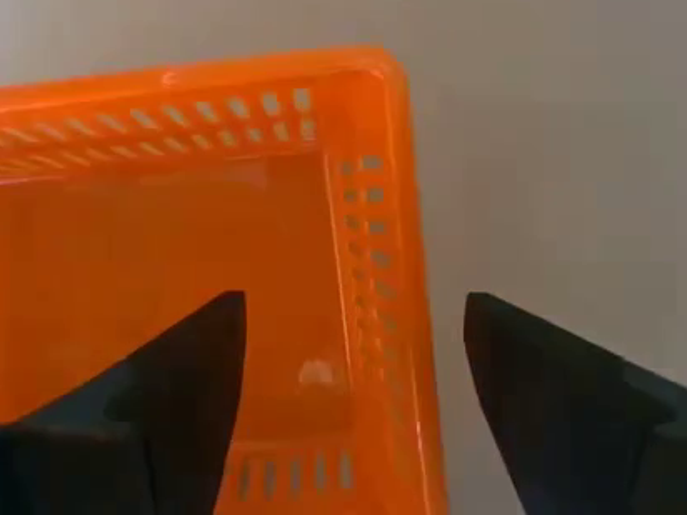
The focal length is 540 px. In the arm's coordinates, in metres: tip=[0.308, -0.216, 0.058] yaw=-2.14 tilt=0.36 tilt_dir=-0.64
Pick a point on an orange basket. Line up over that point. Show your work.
Orange basket: pixel (12, 224)
Where the gripper would land: (343, 292)
Error right in the image ≈ -0.092 m
Error up in the image ≈ 0.018 m
Image right, in the arm's axes = (cos(yaw), sin(yaw)) = (cos(-2.14), sin(-2.14)) = (-0.539, -0.842)
Image up, in the arm's axes = (-sin(yaw), cos(yaw)) = (0.842, -0.539)
Move = error right * image right + error up * image up = -0.092 * (-0.539, -0.842) + 0.018 * (0.842, -0.539) = (0.065, 0.068) m
New position = tip + move = (0.308, -0.216) + (0.065, 0.068) = (0.373, -0.148) m
Length of the move = sqrt(0.065^2 + 0.068^2) = 0.094 m
Lined up already (within 0.02 m)? 0.094 >= 0.02, so no
